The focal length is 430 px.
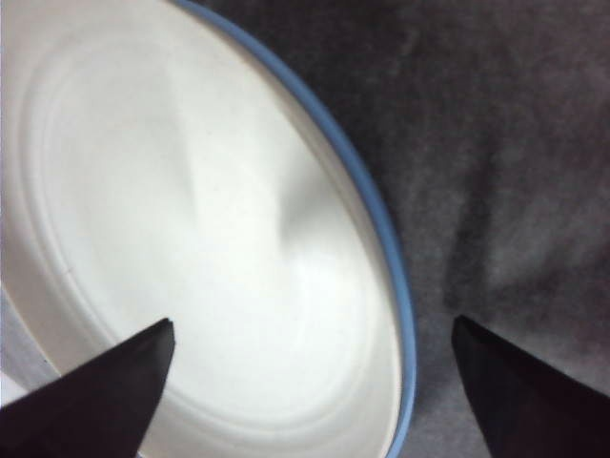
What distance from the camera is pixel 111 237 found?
0.205 m

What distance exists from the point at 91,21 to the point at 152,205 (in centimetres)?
7.1

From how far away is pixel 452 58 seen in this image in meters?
0.111

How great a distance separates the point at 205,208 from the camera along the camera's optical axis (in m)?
0.166

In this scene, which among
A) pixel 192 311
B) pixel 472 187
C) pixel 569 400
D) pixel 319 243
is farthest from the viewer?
pixel 192 311

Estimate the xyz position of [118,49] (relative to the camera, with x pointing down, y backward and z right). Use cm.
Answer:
(-6.1, -14.9, -6.7)

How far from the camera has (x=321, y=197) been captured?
0.425 ft

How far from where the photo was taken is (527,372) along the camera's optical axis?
0.089 m

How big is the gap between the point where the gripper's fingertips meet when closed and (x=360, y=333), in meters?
0.028

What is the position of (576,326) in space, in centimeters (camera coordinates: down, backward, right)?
(2.7, -11.6, 7.1)

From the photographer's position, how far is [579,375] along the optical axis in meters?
0.120

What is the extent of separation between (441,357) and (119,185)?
148 millimetres

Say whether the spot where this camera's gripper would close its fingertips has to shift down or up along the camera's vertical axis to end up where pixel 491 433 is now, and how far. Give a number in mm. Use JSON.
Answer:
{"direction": "down", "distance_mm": 19}

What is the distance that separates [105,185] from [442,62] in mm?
152

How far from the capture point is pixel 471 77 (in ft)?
0.362

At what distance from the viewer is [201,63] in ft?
0.435

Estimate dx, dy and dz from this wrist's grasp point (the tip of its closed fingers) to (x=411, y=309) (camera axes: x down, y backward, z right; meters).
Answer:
(-0.004, -0.014, 0.030)

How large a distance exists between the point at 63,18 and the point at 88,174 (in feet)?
0.219

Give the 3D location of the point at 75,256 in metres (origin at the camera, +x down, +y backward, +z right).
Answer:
(0.015, -0.220, -0.121)

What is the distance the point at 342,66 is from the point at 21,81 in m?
0.140

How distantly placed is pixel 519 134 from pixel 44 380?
0.399 m

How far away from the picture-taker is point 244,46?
0.128 meters

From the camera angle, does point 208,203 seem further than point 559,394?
Yes

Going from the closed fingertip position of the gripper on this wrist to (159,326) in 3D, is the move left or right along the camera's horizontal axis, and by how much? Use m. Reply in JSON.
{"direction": "left", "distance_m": 0.042}

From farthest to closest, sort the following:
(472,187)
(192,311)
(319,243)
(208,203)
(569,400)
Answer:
1. (192,311)
2. (208,203)
3. (319,243)
4. (472,187)
5. (569,400)

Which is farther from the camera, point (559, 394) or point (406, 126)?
point (406, 126)

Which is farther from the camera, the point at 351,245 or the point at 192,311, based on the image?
the point at 192,311
